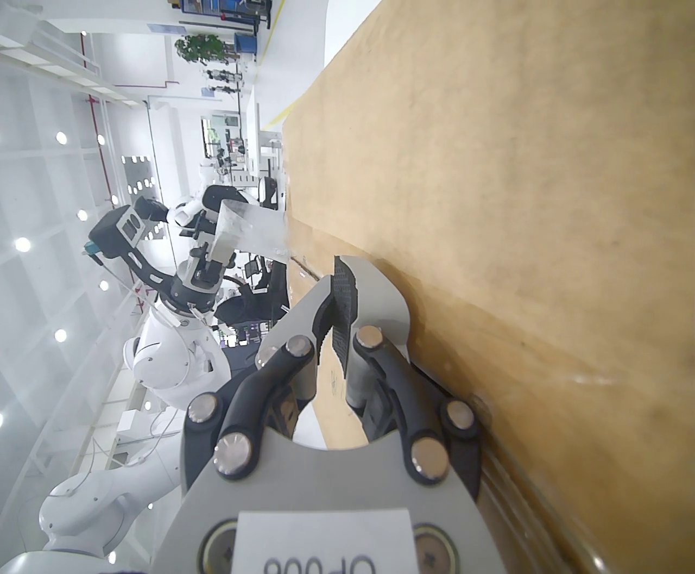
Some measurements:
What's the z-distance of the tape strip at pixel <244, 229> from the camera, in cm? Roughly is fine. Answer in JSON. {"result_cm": 26}
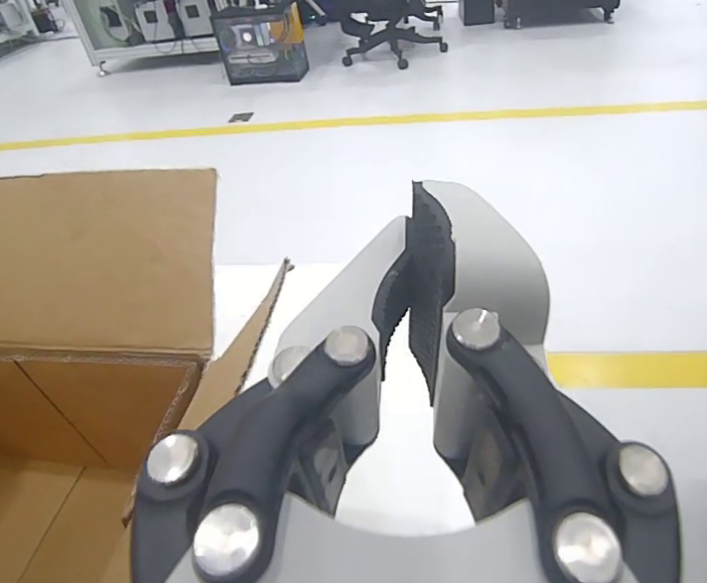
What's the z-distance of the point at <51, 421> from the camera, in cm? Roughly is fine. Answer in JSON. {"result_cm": 39}
